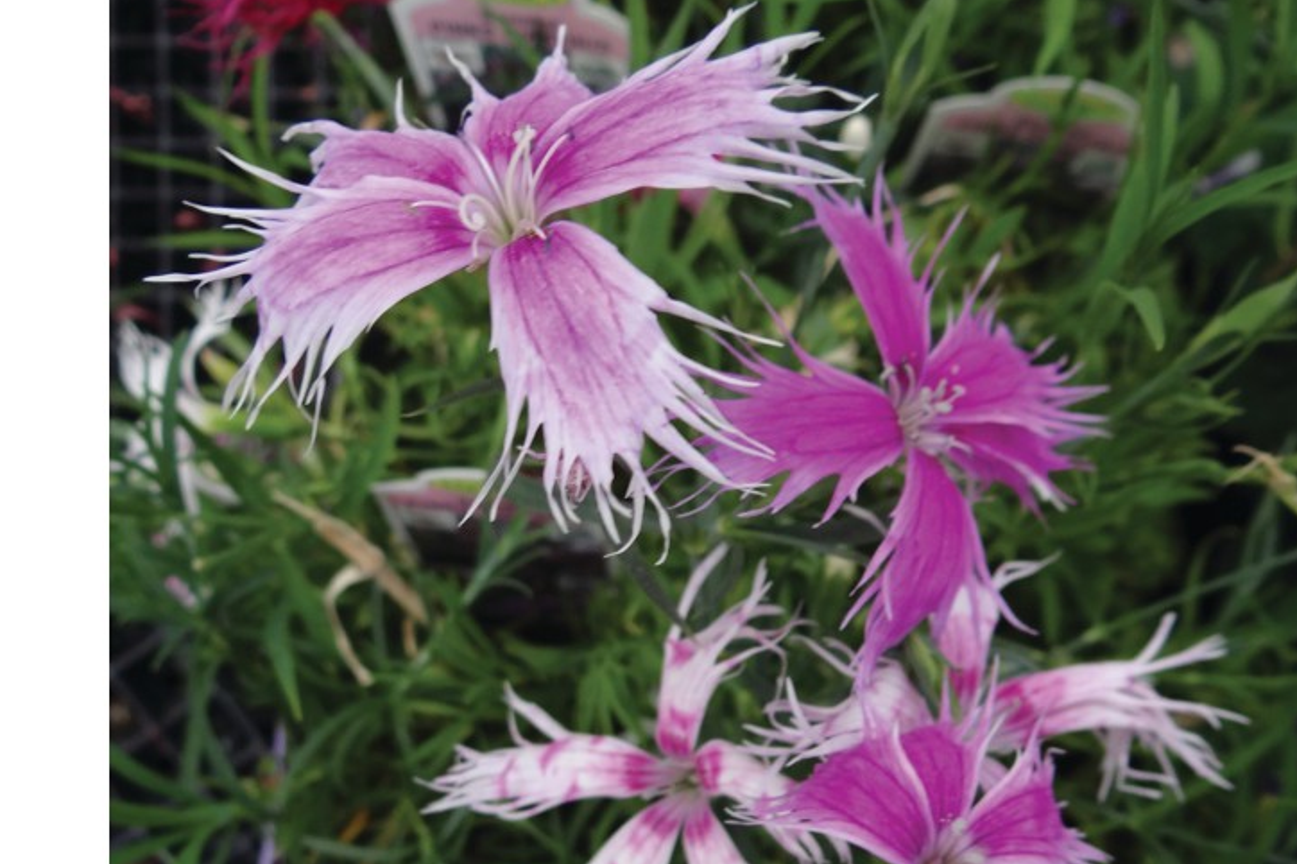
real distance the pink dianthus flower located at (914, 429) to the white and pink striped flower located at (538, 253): 0.05 m
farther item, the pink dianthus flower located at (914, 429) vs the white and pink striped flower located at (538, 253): The pink dianthus flower
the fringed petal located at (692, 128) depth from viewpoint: 0.16 m
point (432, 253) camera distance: 0.16 m
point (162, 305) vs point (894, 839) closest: Point (894, 839)
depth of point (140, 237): 0.33 m
